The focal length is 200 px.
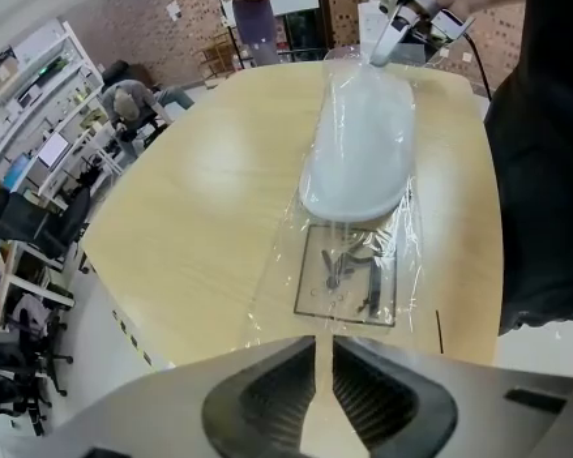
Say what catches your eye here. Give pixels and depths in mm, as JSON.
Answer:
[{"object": "plastic bag", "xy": [353, 229], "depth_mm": 157}]

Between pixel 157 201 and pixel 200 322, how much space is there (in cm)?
19.8

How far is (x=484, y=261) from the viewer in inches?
4.14

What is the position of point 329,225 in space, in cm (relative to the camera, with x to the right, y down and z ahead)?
(3.7, -0.4, 16.5)

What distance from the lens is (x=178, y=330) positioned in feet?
0.512

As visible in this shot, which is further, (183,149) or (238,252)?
(183,149)

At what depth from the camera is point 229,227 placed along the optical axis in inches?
7.77

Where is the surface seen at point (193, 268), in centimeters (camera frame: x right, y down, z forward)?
(-9.1, 3.7, 18.5)

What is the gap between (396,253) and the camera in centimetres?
13.4

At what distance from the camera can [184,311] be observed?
0.164 meters

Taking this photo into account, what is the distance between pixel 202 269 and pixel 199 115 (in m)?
0.368

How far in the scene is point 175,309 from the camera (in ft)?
0.550

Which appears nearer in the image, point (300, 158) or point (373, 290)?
point (373, 290)

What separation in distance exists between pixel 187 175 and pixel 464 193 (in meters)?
0.338

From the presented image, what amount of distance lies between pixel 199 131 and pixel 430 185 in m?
0.379

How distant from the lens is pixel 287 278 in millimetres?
152

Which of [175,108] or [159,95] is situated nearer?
[159,95]

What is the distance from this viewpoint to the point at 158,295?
0.598 ft
